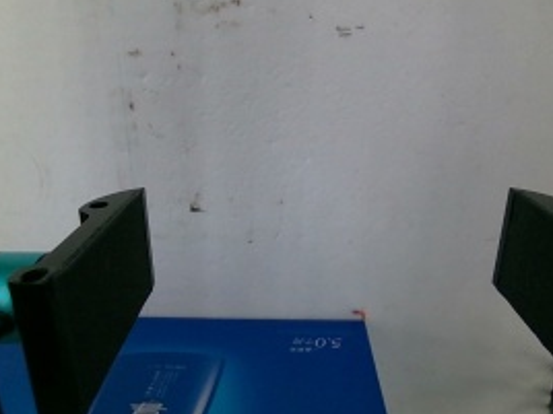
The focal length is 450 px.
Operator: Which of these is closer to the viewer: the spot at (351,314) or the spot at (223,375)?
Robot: the spot at (223,375)
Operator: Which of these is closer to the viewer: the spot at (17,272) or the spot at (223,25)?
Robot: the spot at (17,272)
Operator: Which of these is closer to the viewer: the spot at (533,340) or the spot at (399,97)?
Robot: the spot at (399,97)
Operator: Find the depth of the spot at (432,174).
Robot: around 11.2 in
